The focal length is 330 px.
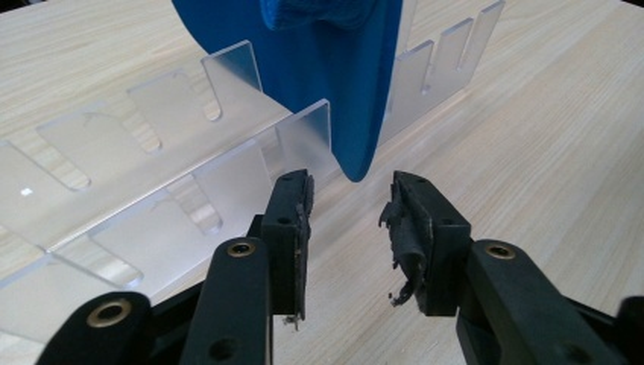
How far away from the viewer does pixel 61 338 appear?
0.051 metres

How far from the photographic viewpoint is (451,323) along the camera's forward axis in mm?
158

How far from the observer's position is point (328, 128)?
6.56 inches

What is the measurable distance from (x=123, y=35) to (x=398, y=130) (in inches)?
10.91

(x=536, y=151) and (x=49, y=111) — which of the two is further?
(x=49, y=111)

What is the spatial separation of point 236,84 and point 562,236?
0.207 m

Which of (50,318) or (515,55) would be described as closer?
(50,318)

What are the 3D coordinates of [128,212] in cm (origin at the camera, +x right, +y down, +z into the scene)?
(-6.7, 1.0, 11.3)

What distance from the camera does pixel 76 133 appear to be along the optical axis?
0.486 feet

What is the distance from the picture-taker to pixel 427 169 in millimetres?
215

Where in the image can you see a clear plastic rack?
[228, 152]

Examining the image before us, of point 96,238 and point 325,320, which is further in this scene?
point 325,320

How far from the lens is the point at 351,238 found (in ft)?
0.613

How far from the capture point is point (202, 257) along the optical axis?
16.7 cm

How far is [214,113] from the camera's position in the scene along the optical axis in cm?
20.3

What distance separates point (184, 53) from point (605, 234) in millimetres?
337

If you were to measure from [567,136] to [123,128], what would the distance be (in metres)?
0.283

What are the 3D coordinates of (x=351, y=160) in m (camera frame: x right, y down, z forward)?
(0.014, -0.011, 0.161)
